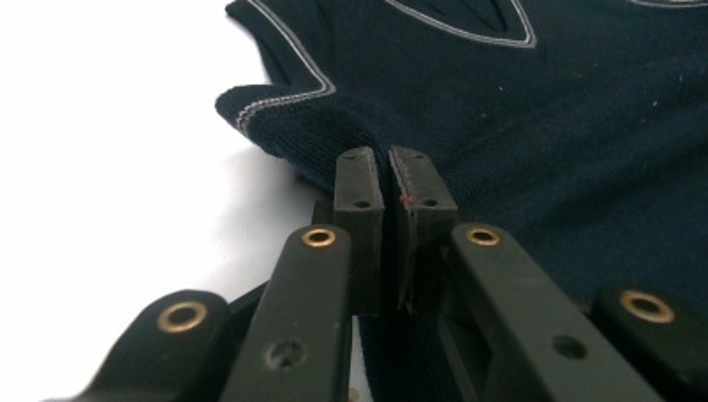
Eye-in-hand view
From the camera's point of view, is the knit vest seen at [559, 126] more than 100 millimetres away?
Yes.
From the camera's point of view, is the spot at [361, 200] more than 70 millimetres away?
Yes.
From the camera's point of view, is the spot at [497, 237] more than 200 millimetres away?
No.
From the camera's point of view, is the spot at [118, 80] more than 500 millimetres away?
No.
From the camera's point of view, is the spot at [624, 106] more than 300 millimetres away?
No.
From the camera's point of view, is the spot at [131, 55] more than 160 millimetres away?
Yes.
